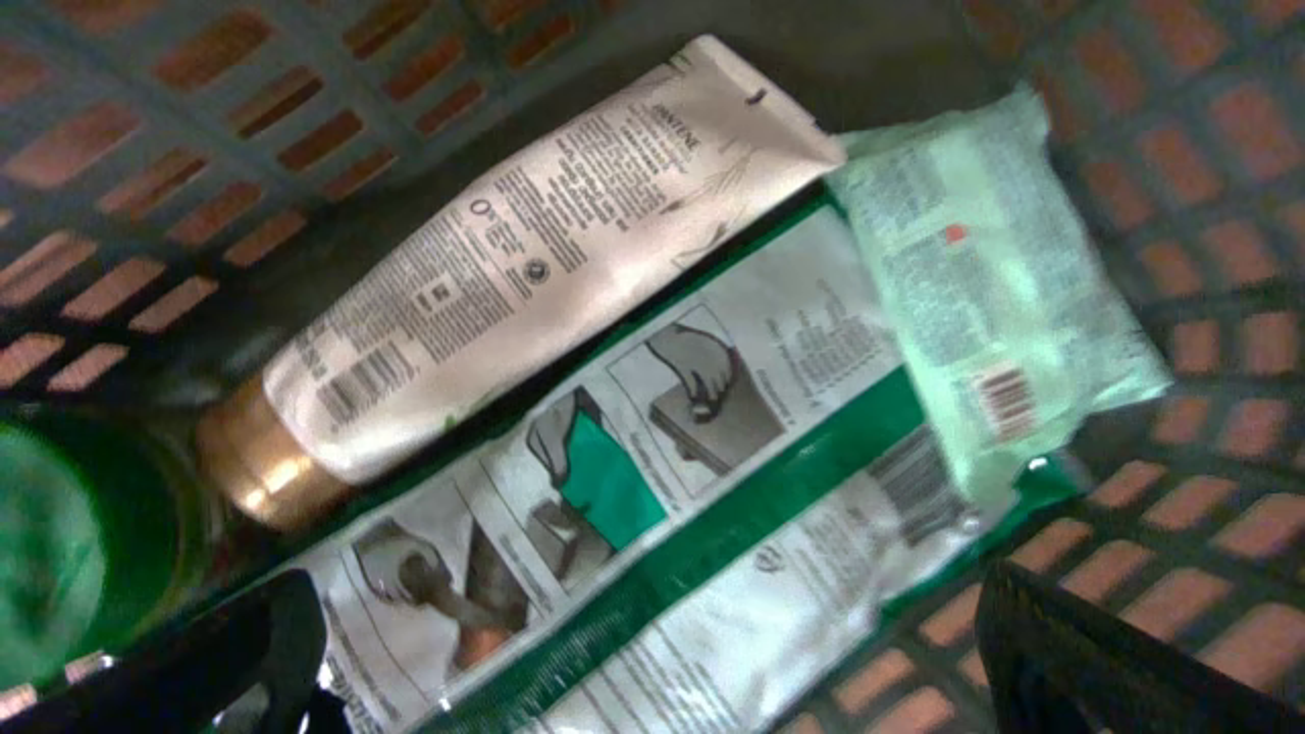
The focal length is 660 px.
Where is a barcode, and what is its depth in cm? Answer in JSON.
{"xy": [382, 370], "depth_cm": 19.5}
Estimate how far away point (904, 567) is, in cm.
23.7
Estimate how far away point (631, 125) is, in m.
0.198
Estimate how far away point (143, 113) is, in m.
0.146
